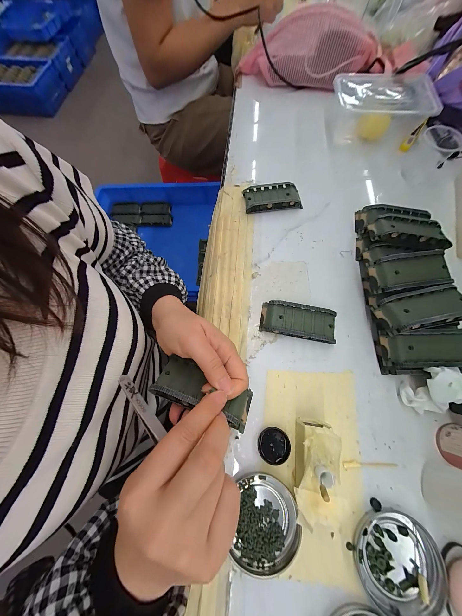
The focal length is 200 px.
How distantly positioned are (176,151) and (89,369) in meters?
0.86

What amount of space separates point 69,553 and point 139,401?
4.15 inches

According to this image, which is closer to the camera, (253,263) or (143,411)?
(143,411)

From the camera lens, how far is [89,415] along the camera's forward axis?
0.17 meters

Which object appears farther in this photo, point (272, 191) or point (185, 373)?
point (272, 191)

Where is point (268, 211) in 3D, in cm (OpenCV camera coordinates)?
(6.4, -16.6, 34.1)

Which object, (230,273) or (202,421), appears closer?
(202,421)

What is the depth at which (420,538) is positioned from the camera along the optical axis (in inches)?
7.84

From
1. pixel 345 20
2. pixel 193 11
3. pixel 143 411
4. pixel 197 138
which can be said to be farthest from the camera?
pixel 197 138

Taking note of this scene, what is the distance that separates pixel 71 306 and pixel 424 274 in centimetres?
38.0

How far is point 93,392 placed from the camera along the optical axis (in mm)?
171

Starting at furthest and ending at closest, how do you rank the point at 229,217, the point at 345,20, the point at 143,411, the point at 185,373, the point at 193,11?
1. the point at 193,11
2. the point at 345,20
3. the point at 229,217
4. the point at 185,373
5. the point at 143,411

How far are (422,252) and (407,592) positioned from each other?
1.148ft

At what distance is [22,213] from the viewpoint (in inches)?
5.41

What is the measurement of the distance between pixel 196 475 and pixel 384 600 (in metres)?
0.25

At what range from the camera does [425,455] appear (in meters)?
0.22

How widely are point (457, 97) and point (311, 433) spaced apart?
23.82 inches

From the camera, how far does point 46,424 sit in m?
0.15

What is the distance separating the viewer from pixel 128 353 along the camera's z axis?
0.20 m

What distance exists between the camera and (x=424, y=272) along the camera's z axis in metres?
0.25

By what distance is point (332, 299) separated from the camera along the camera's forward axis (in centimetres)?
28.3

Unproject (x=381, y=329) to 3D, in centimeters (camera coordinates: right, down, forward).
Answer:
(18.9, 2.7, 25.0)

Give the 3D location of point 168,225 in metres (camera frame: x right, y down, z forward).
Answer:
(-0.200, -0.263, 0.635)
